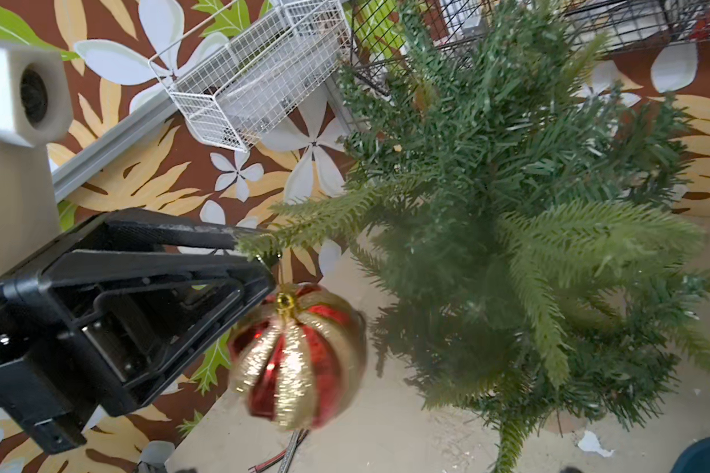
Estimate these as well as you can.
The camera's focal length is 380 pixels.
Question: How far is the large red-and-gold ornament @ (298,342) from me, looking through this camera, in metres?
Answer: 0.185

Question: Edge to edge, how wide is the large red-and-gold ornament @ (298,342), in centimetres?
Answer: 6.7

